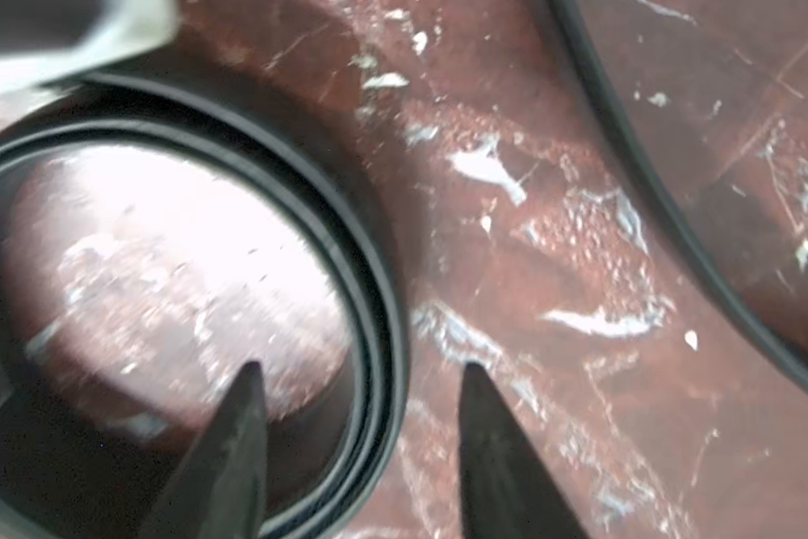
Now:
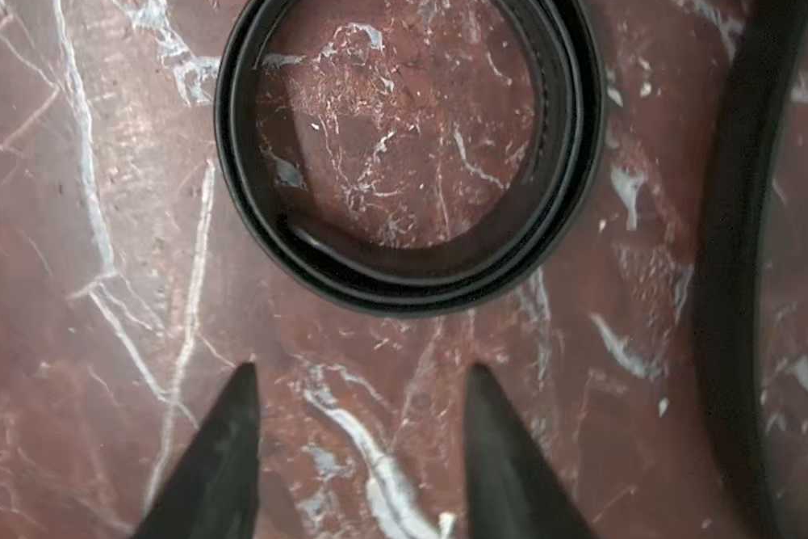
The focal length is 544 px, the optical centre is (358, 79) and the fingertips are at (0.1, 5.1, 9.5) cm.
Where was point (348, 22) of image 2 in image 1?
[63, 252]
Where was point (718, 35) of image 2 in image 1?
out of view
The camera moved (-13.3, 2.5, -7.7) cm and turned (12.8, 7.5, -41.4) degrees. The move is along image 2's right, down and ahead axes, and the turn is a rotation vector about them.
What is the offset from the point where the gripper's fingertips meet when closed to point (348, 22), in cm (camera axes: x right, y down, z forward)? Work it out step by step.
Same point in image 1: (63, 252)
Lens distortion: small
Corrected for the turn = (63, 252) rotated by (-12.8, -7.5, 41.4) degrees = (-145, 96)
Shift in x = -145 - 348 = -493 px
Pixels from centre = -145 - 358 = -503 px
Depth = (focal length × move right - pixels from centre × move ahead) / shift = (544 × (-13.3) - (-503) × (-7.7)) / (-493) = (-7235.2 - 3873.1) / (-493) = -11108.3 / (-493) = 22.5 cm
Right of the camera ≈ -0.4 cm
Down from the camera ≈ -2.2 cm
From the fingertips = (right, down, depth) - fingertips = (-0.4, -2.2, 22.5) - (0.1, 5.1, 9.5) = (-0.5, -7.3, 13.0) cm
Between the fingers? no
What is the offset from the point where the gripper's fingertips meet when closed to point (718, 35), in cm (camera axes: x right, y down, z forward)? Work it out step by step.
Same point in image 1: out of view, so can't triangulate
Depth by eye ≈ 23.2 cm
Right of the camera = (x - centre x) × depth / focal length = (718 - 358) × 23.2 / 544 = 15.4 cm
Down from the camera = (y - centre y) × depth / focal length = (35 - 79) × 23.2 / 544 = -1.9 cm
From the fingertips = (right, down, depth) - fingertips = (15.4, -1.9, 23.2) - (0.1, 5.1, 9.5) = (15.3, -7.0, 13.7) cm
Between the fingers? no
